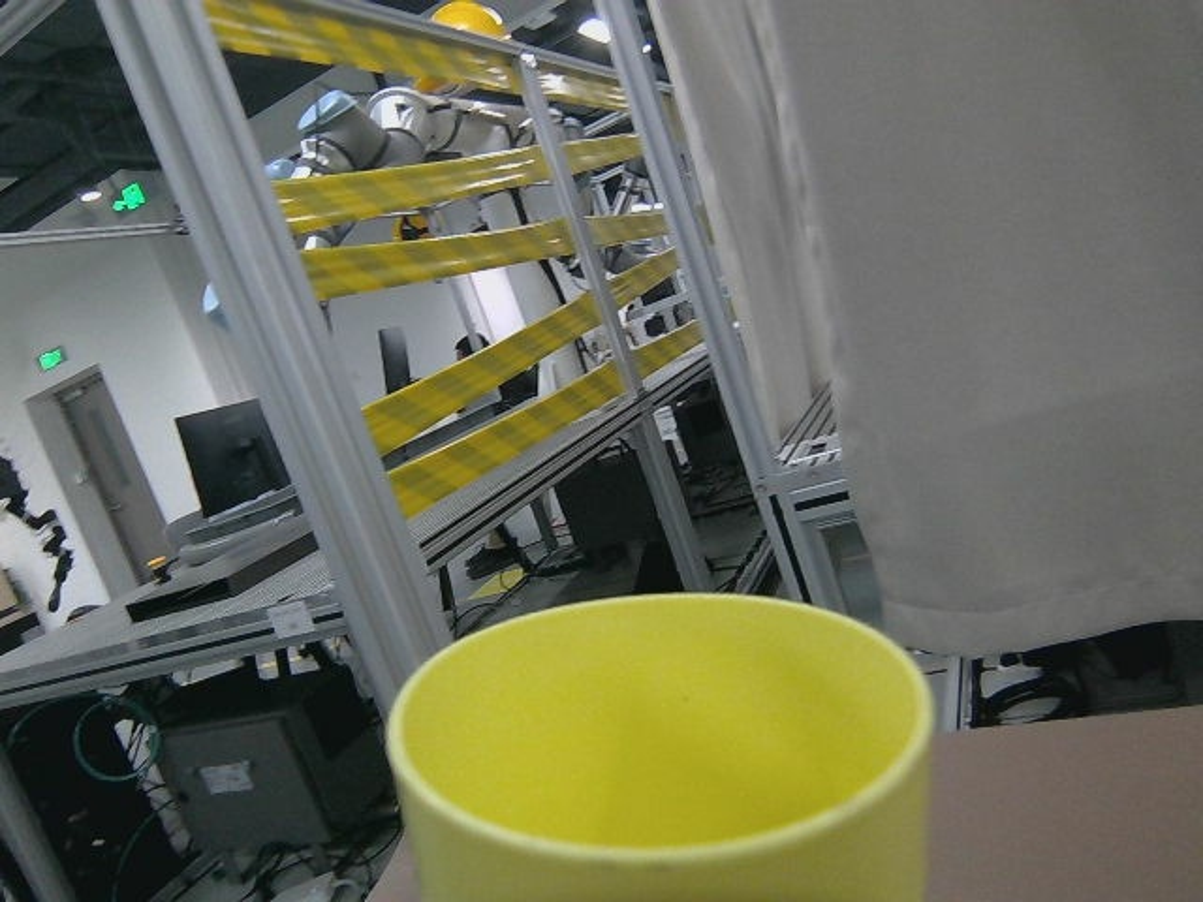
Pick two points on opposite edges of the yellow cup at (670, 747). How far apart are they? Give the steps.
Physical span ≈ 7.1 cm
Endpoints: (390, 747), (927, 747)
Span in pixels = 927 - 390 = 537 px
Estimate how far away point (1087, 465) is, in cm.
82.5
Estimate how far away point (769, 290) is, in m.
1.161
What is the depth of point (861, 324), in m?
0.865
